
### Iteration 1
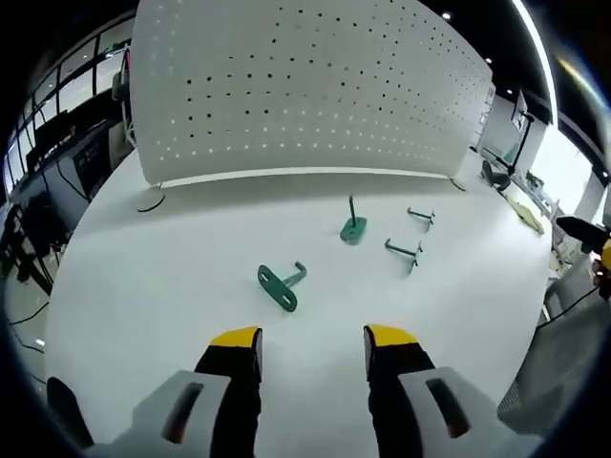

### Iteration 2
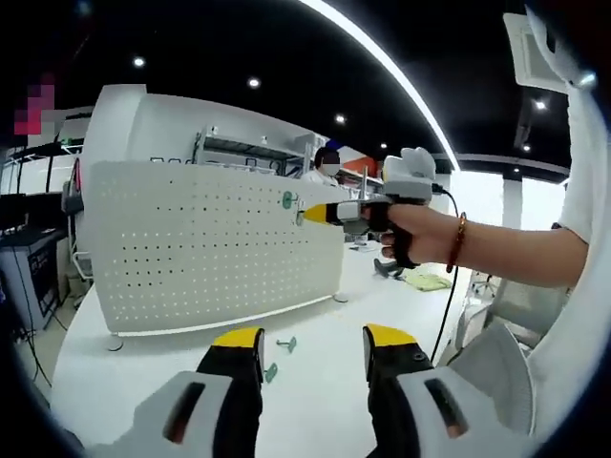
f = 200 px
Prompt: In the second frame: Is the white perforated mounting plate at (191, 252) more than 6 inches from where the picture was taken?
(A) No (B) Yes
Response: B

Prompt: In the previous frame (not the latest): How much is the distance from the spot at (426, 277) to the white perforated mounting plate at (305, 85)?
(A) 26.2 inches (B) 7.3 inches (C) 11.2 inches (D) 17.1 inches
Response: C

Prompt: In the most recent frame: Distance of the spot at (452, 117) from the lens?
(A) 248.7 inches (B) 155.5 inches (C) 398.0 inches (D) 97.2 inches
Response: D

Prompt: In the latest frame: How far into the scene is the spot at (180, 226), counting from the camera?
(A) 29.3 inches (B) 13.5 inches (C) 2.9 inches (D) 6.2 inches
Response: B

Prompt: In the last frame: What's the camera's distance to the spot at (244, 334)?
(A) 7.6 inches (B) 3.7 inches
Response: B

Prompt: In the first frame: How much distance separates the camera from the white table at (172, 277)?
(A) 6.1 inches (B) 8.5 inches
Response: A

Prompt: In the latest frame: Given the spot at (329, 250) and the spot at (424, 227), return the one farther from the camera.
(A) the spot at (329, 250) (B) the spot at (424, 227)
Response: A

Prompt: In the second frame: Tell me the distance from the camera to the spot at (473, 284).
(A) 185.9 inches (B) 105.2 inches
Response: B

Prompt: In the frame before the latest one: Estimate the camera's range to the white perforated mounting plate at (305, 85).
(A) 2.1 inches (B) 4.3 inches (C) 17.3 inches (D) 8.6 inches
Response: D

